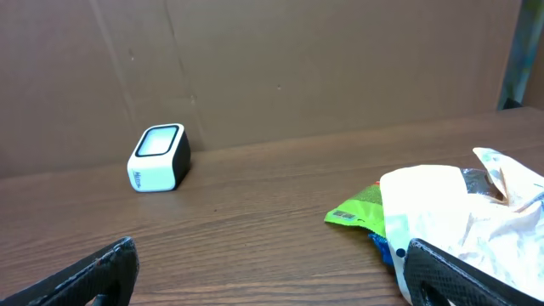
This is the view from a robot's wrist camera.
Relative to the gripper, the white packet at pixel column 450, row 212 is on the right.
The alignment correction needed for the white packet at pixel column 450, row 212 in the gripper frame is 15 cm right and 7 cm down.
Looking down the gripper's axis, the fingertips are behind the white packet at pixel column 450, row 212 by 12 cm.
